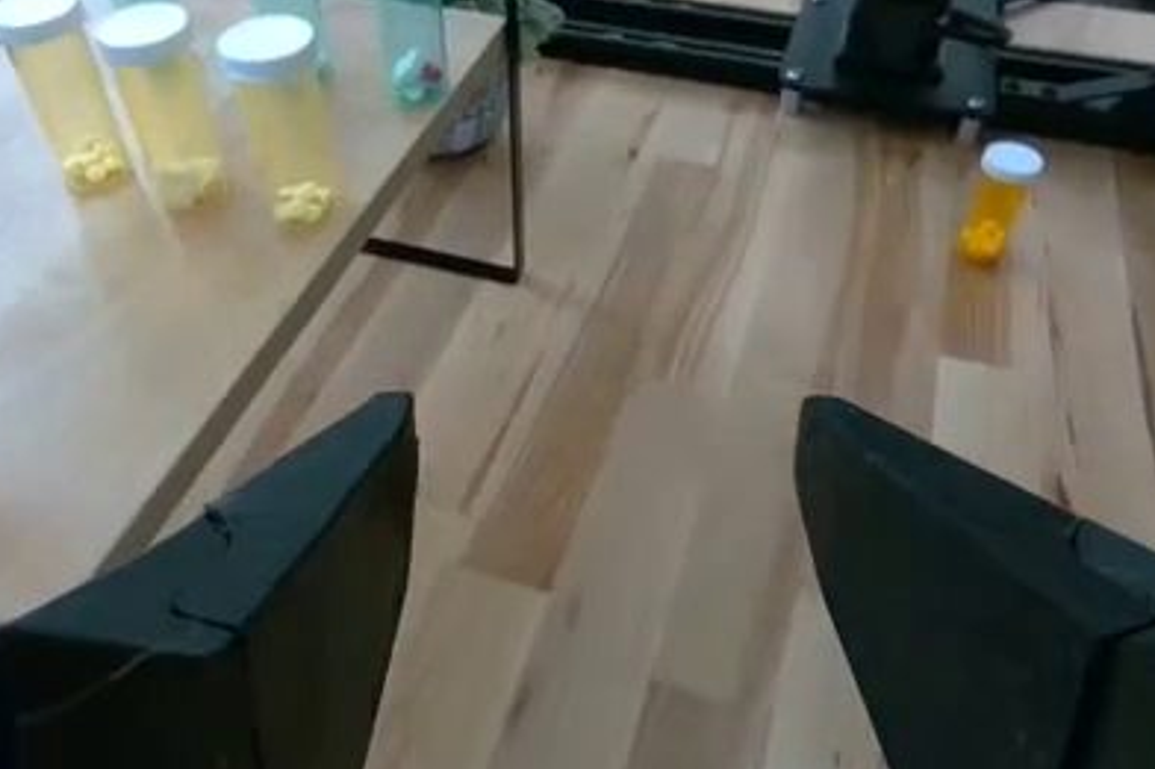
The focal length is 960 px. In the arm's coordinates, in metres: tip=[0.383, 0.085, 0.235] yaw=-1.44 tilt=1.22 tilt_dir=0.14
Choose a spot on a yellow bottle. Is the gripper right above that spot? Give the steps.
Yellow bottle: pixel (269, 45)
Spot straight below the gripper: below the image
Offset right in the image ≈ -0.086 m
Offset up in the image ≈ 0.172 m
Image right, in the arm's axes = (cos(yaw), sin(yaw)) = (cos(-1.44), sin(-1.44)) = (0.130, -0.991)
Image up, in the arm's axes = (-sin(yaw), cos(yaw)) = (0.991, 0.130)
Move = offset right × image right + offset up × image up = -0.086 × (0.130, -0.991) + 0.172 × (0.991, 0.130) = (0.159, 0.108) m
Goal = tip + move = (0.383, 0.085) + (0.159, 0.108) = (0.542, 0.193) m
Distance to move = √(0.159² + 0.108²) = 0.192 m
Lined up (within 0.02 m)? 0.192 ≥ 0.02, so no
